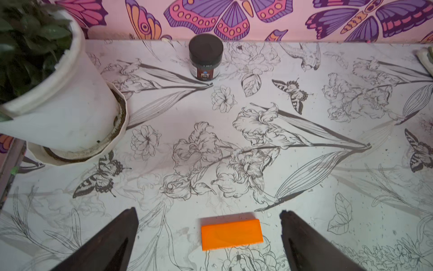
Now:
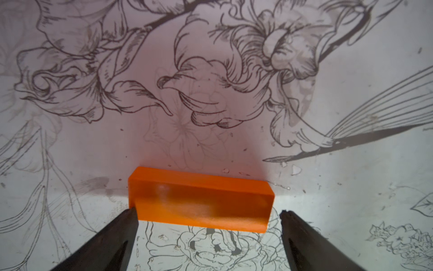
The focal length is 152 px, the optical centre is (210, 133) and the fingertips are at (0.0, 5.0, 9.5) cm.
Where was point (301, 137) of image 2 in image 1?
[265, 199]
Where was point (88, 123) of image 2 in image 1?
[184, 200]
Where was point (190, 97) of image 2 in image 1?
[222, 186]
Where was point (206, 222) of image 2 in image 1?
[236, 242]
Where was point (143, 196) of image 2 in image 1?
[206, 233]
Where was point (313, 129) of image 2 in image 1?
[269, 195]
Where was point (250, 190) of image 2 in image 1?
[251, 223]
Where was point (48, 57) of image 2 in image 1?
[175, 177]
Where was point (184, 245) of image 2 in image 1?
[226, 270]
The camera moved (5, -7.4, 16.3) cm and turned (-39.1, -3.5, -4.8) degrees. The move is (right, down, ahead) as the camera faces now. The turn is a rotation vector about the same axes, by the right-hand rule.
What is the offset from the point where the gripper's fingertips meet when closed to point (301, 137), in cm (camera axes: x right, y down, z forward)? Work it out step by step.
In image 1: (265, 199)
Lens distortion: small, but non-square pixels can throw off triangulation
Depth by eye ≈ 9.9 cm
Right of the camera = (x − centre x) × depth ÷ focal length = (301 − 210) × 9.9 ÷ 152 = 5.9 cm
Down from the camera = (y − centre y) × depth ÷ focal length = (137 − 133) × 9.9 ÷ 152 = 0.3 cm
Offset = (right, down, depth) − fingertips = (5.9, 0.3, 9.9) − (0.0, 5.0, 9.5) = (5.9, -4.7, 0.4) cm
If I closed now, would that point be between the fingertips? no
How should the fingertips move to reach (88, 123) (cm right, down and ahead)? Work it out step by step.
In image 1: (184, 200)
Lens distortion: small
Without the rotation = (184, 200) rotated by (39.1, 3.5, 4.8) degrees = (194, 89)
Shift in x = 194 − 88 = 106 px
Pixels from centre = 194 − 210 = -16 px
Depth = (focal length × move right − pixels from centre × move ahead) ÷ shift = (152 × 5 − (-16) × 16.3) ÷ 106 = (760 − (-260.8)) ÷ 106 = 1020.8 ÷ 106 = 9.6 cm
Right of the camera = (x − centre x) × depth ÷ focal length = (88 − 210) × 9.6 ÷ 152 = -7.7 cm
Down from the camera = (y − centre y) × depth ÷ focal length = (123 − 133) × 9.6 ÷ 152 = -0.6 cm
Offset = (right, down, depth) − fingertips = (-7.7, -0.6, 9.6) − (0.0, 5.0, 9.5) = (-7.7, -5.6, 0.1) cm
If I closed now, would that point be between the fingertips? no
